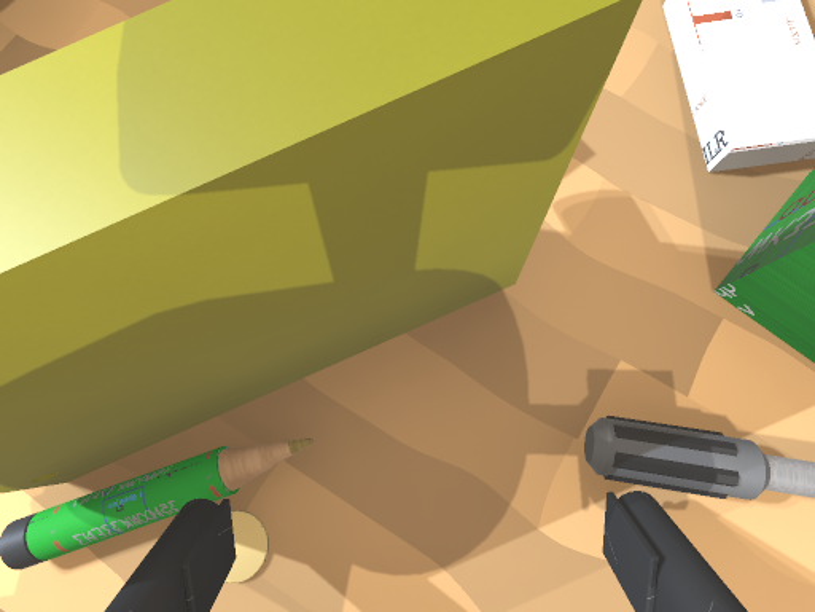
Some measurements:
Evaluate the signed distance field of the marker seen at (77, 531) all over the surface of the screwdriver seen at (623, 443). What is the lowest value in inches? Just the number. 3.3
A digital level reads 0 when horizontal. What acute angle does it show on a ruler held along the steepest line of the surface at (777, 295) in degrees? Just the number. 90
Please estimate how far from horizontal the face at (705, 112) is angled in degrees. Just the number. 90
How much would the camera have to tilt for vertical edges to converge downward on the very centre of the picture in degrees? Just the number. 14
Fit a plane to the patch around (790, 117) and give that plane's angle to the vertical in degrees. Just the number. 90
